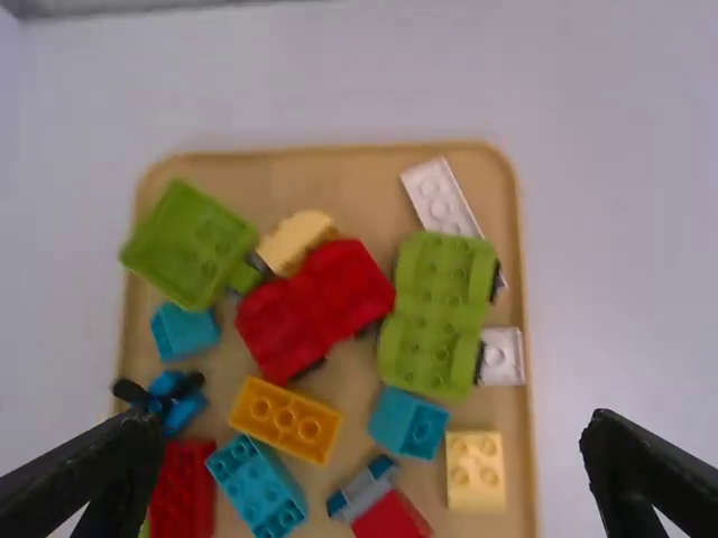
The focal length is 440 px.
Please determine how far apart the block tray at (524, 371) and the orange-yellow brick at (286, 420) are. (Unit: inches)
Answer: 5.8 inches
The orange-yellow brick at (286, 420): more than 7 inches from the lens or not?
Answer: yes
How distant is the spot at (498, 443) from the red brick at (182, 485), in inches?
Answer: 7.5 inches
Guess how far the spot at (498, 443) is from the lens. (Unit: inches)
Answer: 9.9 inches
What distance separates the spot at (160, 35) from the spot at (568, 309), in inches?
Answer: 14.9 inches
So how much further back is the spot at (51, 107) than the spot at (472, 175), then, in inches?
Answer: 2.2 inches
How far from the camera would you say the block tray at (524, 371) is, in inches?
Answer: 10.5 inches
